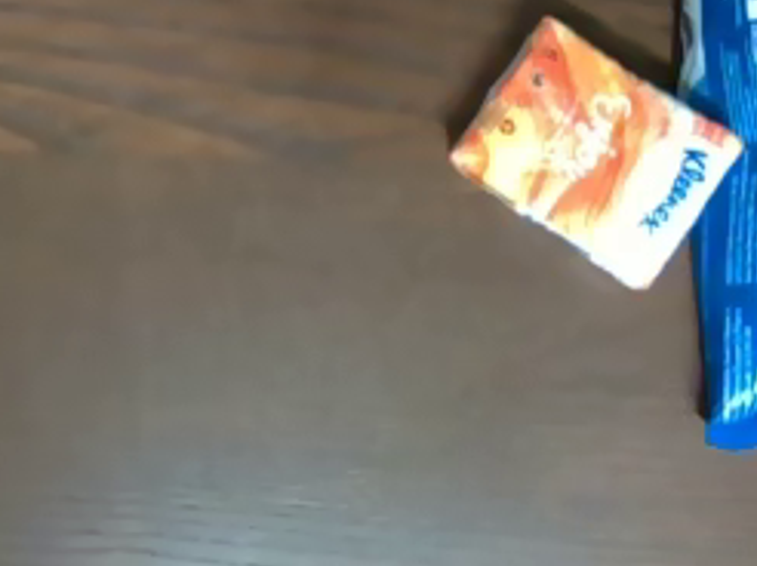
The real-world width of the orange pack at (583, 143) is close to 51 mm.
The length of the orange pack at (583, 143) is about 72 mm.
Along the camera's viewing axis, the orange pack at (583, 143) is 299 mm out.
